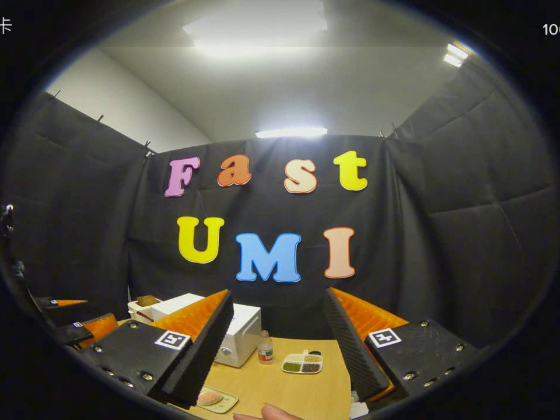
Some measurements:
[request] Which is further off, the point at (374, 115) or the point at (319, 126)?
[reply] point at (319, 126)
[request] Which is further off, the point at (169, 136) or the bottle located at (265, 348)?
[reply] point at (169, 136)
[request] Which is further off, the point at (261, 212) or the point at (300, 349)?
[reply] point at (261, 212)
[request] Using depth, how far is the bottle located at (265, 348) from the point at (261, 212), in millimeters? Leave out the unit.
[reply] 773
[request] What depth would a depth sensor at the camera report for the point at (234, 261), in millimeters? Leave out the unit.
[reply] 978
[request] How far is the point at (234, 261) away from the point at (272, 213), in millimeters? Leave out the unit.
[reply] 366
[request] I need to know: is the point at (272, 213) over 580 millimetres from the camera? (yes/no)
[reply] yes
